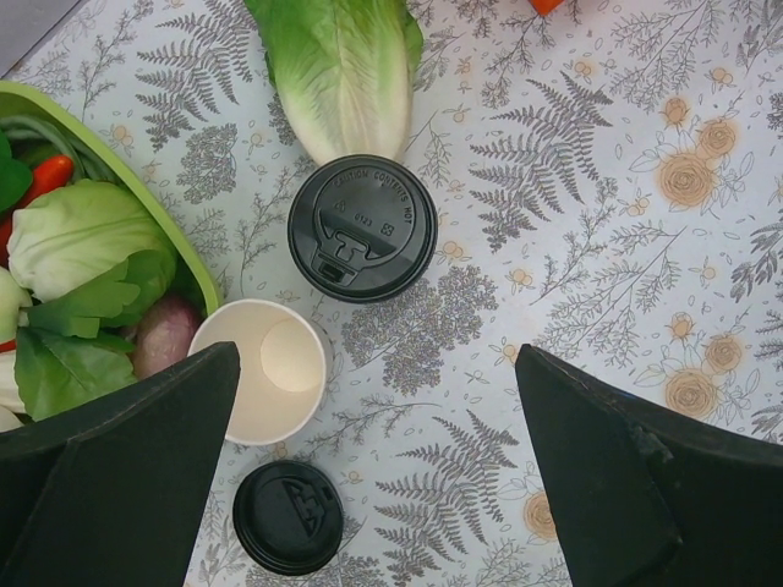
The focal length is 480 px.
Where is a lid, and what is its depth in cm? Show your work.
Location: (362, 223)
Endpoints: (289, 228), (436, 228)
Size in the image = 436 − 289 = 147 px
Physical size ≈ 8.6 cm
Depth = focal length × physical size / size in the image = 480 × 8.6 / 147 = 28.1 cm
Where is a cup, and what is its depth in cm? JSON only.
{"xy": [284, 351], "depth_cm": 39.4}
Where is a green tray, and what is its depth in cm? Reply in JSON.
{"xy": [20, 98], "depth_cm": 33.8}
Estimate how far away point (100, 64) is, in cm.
41.6
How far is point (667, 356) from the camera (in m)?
0.379
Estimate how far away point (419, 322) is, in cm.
39.2
